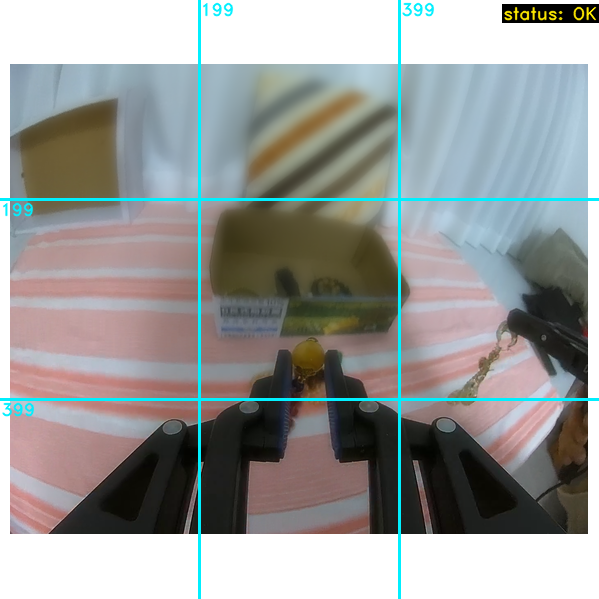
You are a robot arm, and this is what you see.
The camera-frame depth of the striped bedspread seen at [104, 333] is 279 mm.
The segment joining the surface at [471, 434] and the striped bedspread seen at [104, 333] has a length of 563 mm.
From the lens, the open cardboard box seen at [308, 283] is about 449 mm away.
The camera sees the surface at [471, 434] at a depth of 278 mm.
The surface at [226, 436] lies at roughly 62 mm from the camera.
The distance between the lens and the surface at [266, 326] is 328 mm.
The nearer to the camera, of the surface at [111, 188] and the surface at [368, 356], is the surface at [368, 356].
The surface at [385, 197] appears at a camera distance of 665 mm.
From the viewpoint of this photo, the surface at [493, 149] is 561 mm away.
